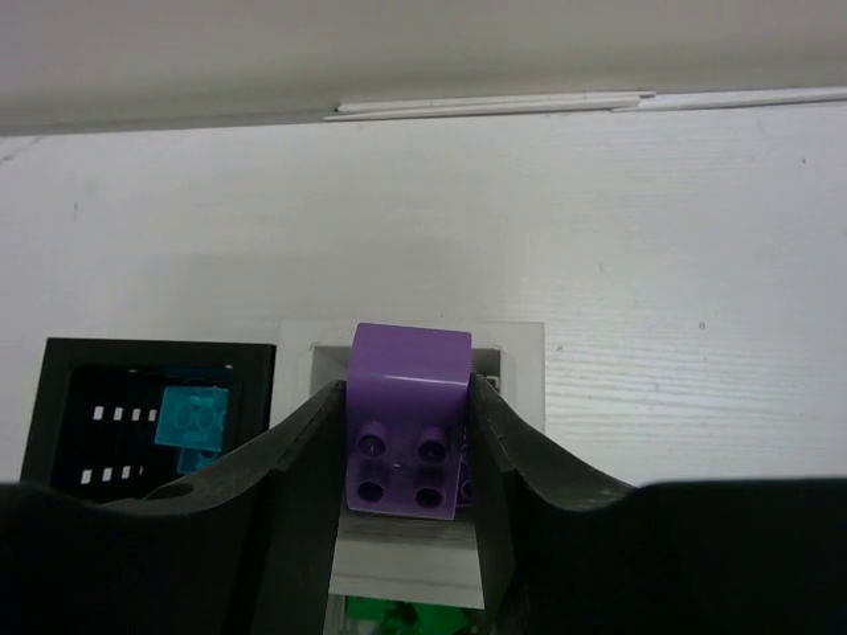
Is the purple brick @ 410,373 less than 40 millimeters from the gripper's fingertips? (Y/N)
Y
